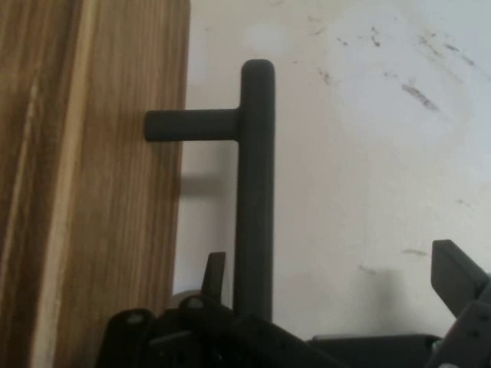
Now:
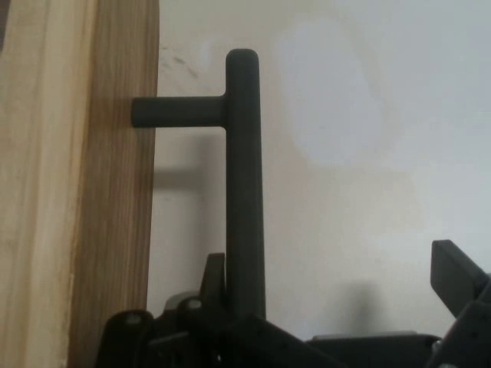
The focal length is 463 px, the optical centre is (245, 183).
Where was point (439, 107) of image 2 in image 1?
out of view
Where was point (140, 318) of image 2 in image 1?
on the gripper
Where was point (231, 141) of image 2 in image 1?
moved
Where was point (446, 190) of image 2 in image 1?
out of view
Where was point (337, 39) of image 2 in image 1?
out of view
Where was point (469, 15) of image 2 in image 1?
out of view
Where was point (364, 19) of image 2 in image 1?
out of view
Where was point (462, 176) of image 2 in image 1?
out of view
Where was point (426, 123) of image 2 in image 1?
out of view
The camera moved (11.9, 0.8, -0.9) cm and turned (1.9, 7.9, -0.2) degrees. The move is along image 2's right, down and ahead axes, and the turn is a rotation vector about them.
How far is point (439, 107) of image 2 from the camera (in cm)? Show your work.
Match in image 1: out of view, so can't triangulate
Estimated depth: about 28.1 cm
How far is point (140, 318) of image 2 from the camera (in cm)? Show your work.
Match in image 1: it moves with the camera, so can't triangulate
Estimated depth: about 11.9 cm
